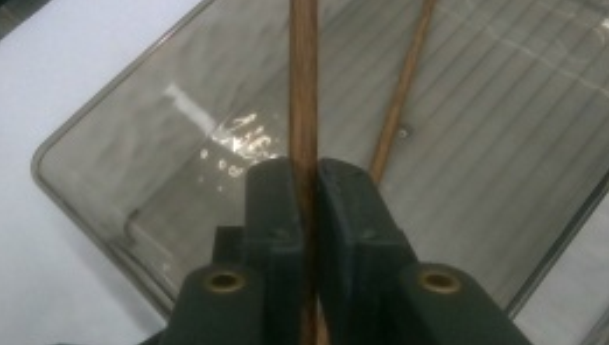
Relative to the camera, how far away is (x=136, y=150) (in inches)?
8.69

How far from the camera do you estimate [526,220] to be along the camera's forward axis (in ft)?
0.744

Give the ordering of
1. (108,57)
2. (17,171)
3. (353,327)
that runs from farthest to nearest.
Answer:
(108,57), (17,171), (353,327)

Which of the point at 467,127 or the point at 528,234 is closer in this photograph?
the point at 528,234

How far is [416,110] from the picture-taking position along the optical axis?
25.3cm

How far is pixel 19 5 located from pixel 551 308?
0.346 meters

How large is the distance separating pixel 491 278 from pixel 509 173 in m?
0.049

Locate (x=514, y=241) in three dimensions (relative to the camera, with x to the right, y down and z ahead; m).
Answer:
(0.088, 0.029, 0.224)

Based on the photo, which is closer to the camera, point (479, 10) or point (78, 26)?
point (479, 10)

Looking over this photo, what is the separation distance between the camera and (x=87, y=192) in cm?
21.1

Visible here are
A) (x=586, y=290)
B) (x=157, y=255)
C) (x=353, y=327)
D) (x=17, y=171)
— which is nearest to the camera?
(x=353, y=327)

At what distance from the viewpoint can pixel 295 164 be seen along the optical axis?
0.090m

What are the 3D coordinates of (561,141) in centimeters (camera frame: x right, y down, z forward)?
(11.5, -1.4, 24.0)

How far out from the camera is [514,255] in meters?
0.222

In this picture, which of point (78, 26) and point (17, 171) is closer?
point (17, 171)

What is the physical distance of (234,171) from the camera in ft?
0.821

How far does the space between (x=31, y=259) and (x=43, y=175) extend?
0.090 meters

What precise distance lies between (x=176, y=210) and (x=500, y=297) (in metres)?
0.149

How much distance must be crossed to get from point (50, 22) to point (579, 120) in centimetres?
30.2

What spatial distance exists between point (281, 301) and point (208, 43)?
168mm

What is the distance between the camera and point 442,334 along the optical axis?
0.194ft

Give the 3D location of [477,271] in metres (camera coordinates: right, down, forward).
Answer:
(0.072, 0.041, 0.220)

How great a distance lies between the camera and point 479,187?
0.235 metres
